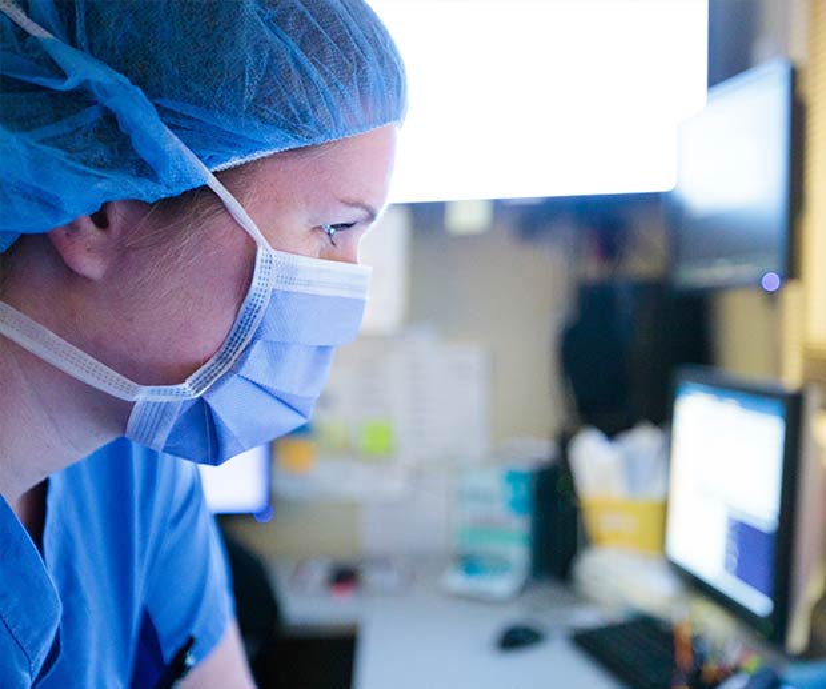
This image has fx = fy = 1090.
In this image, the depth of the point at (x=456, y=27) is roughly 172.3 cm.
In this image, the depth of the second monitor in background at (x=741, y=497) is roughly 136.1 cm.
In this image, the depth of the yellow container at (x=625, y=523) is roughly 163.6 cm.
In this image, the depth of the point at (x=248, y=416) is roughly 107.9 cm.
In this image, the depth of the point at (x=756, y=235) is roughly 142.9 cm.
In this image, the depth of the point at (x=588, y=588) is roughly 163.0 cm.
